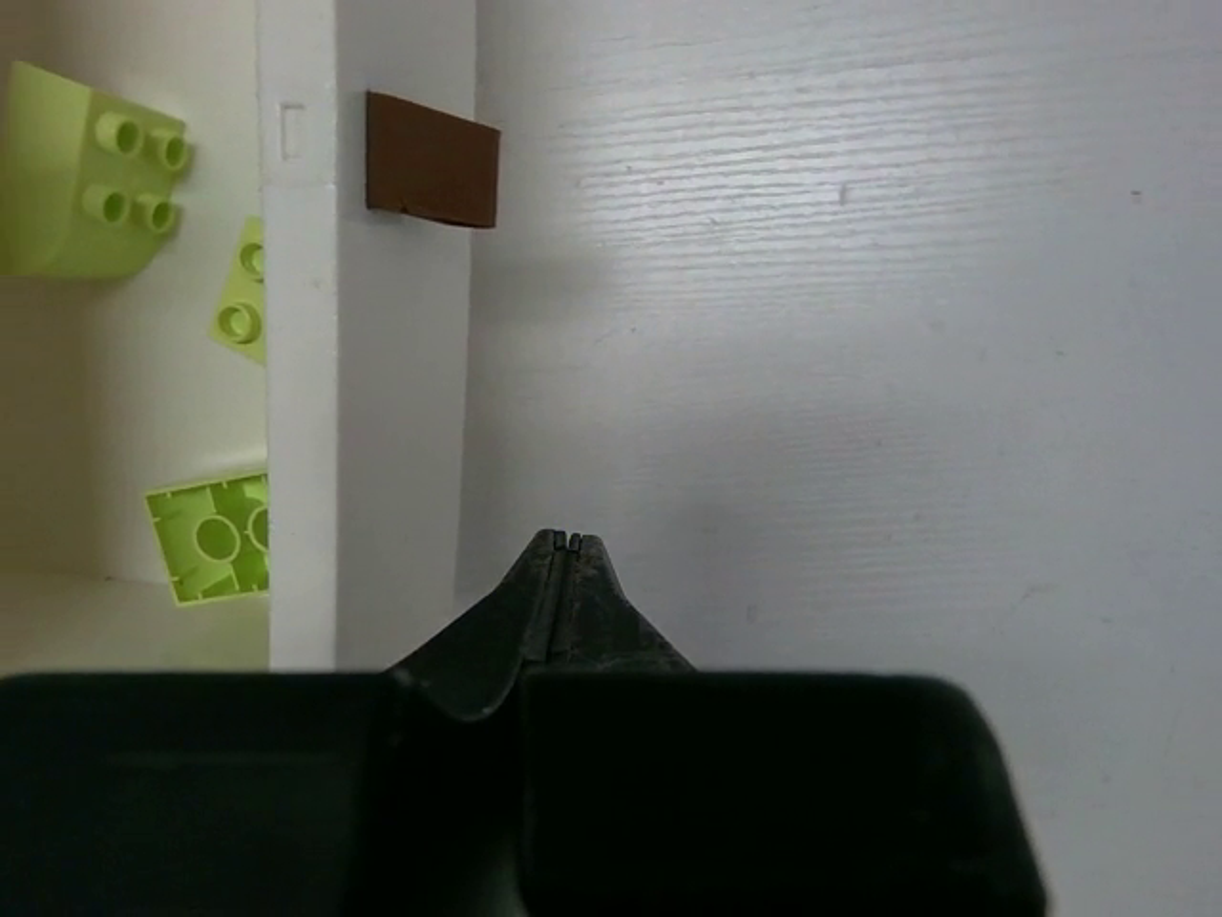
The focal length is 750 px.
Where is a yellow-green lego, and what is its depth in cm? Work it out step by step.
Pixel: (96, 163)
Endpoints: (90, 277), (102, 92)
Apparent span = sqrt((102 - 90)^2 + (277 - 92)^2) = 185 px
Actual span: about 4.3 cm
Depth = focal length * actual span / apparent span = 750 * 4.3 / 185 = 17.4 cm
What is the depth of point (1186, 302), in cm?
24.2
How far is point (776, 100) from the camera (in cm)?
24.8
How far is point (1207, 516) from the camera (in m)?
0.253
